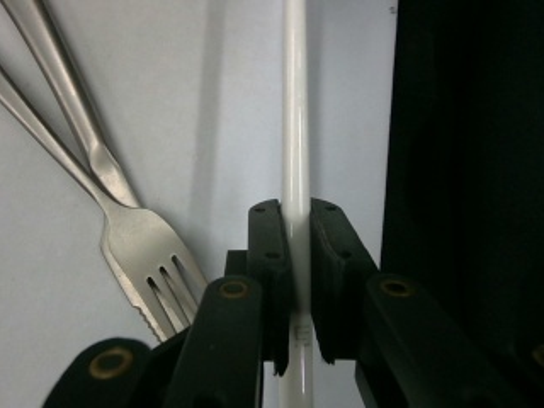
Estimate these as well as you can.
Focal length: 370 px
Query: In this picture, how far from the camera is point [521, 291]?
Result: Close to 177 mm.
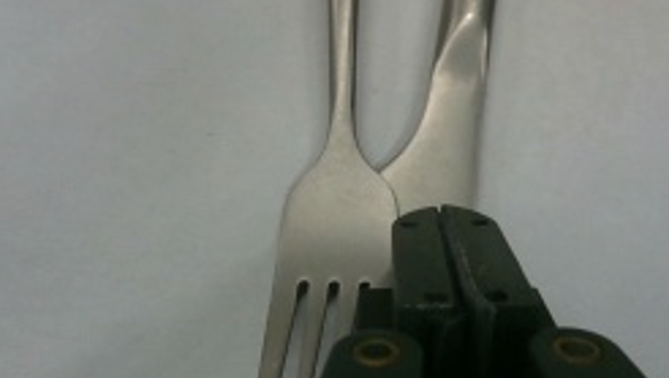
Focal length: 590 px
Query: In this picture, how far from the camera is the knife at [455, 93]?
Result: Close to 125 mm.
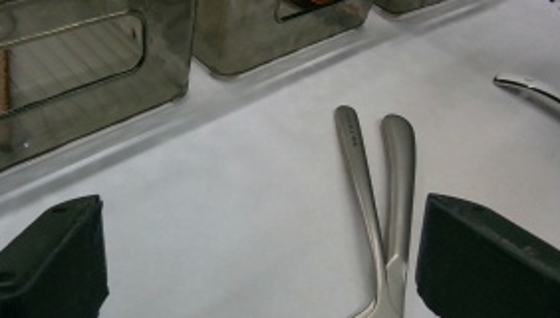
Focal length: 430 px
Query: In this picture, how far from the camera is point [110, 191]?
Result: Close to 190 mm.
